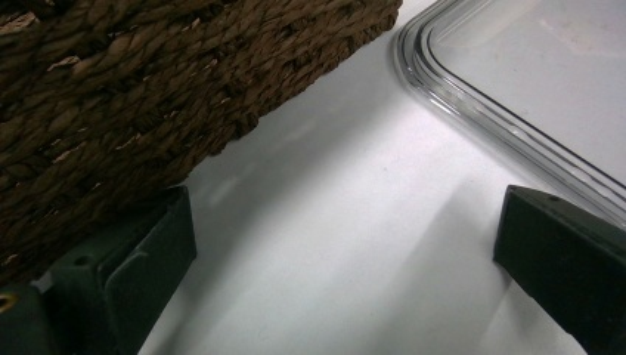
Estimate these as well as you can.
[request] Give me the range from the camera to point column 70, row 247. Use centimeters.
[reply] 7.8
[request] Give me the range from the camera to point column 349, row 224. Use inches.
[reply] 3.9
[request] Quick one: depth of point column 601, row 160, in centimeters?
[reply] 10.9
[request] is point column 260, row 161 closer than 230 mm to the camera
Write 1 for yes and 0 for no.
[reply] 1
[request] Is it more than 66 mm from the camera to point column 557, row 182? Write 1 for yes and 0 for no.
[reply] 1
